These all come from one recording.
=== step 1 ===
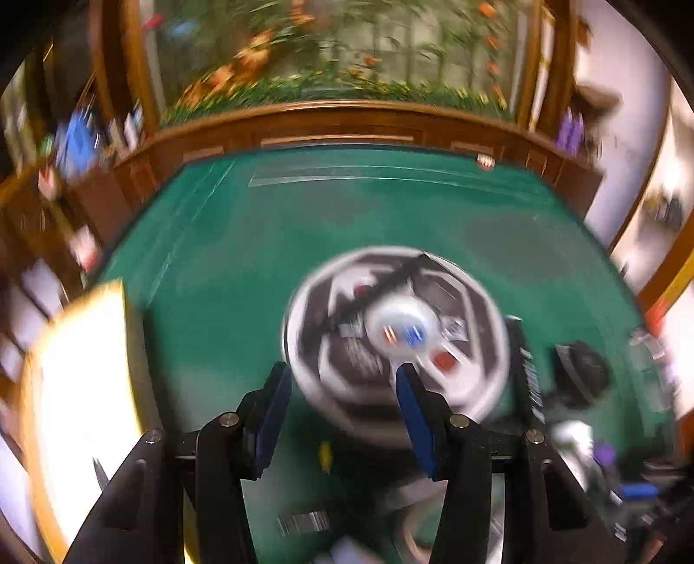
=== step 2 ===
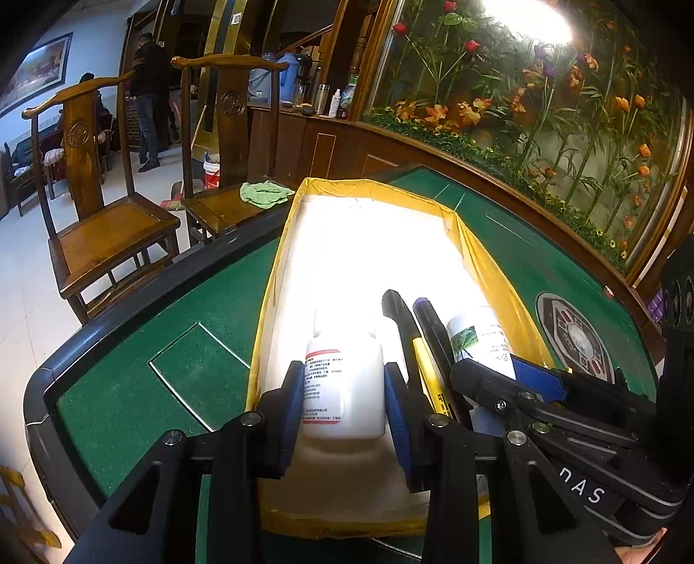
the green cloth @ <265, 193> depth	88 centimetres
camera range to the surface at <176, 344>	15 centimetres
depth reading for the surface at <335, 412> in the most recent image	9 centimetres
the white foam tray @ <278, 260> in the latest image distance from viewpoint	16 centimetres
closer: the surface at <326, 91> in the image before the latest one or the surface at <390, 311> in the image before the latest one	The surface at <390, 311> in the image before the latest one
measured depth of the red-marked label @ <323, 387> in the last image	10 centimetres
